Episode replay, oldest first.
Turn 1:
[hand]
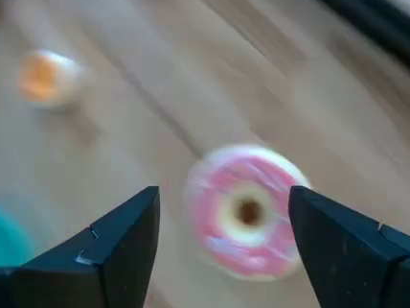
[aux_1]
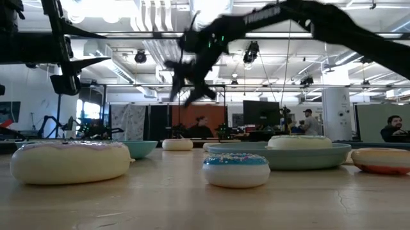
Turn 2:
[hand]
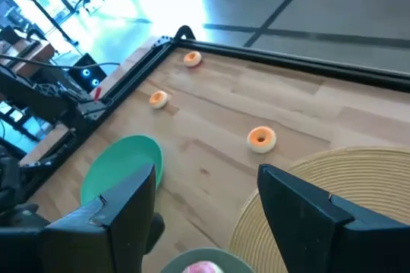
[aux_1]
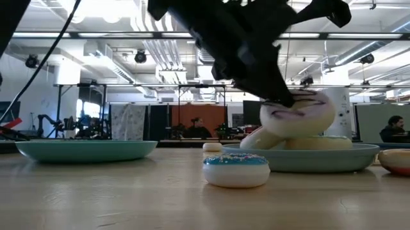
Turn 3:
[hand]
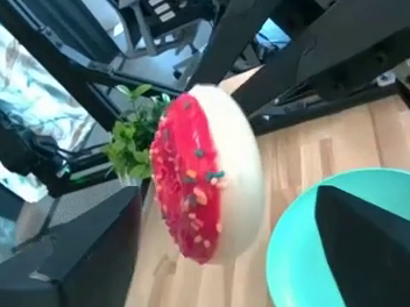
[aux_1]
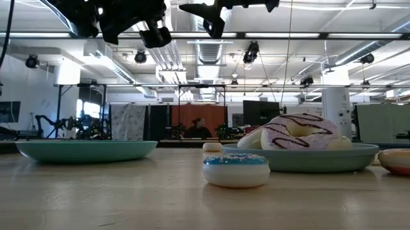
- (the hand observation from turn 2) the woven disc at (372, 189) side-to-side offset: Right: 0.228 metres
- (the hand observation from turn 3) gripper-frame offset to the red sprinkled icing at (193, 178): Left: 0.012 metres, up: 0.015 metres, back: 0.012 metres
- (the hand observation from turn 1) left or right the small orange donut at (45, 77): Left
